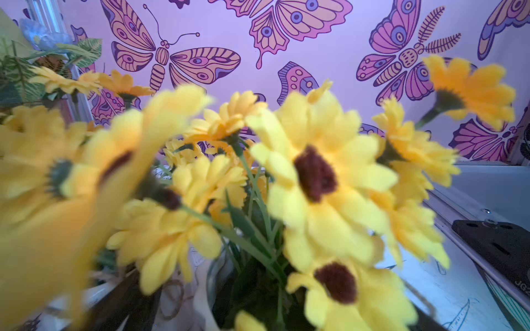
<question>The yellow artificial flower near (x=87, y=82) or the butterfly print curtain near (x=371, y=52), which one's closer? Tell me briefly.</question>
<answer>The yellow artificial flower, by the look of it.</answer>
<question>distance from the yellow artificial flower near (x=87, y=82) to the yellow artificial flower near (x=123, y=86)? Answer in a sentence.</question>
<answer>That's roughly 0.8 in.</answer>
